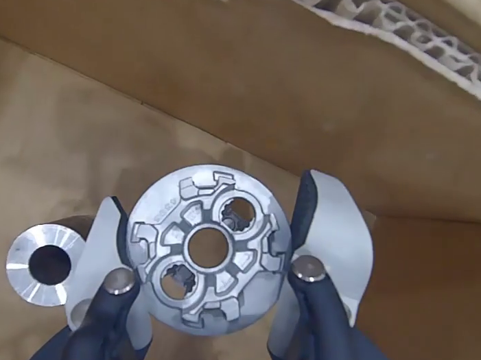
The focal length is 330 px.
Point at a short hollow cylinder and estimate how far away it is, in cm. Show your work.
Location: (42, 265)
Endpoints: (28, 301), (55, 221)
Apparent size = sqrt((55 - 28)^2 + (301 - 221)^2) = 84 px
True size: about 3.7 cm
Depth = focal length * true size / apparent size = 330 * 3.7 / 84 = 14.5 cm
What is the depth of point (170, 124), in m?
0.208
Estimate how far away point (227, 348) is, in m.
0.214
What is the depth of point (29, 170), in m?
0.196
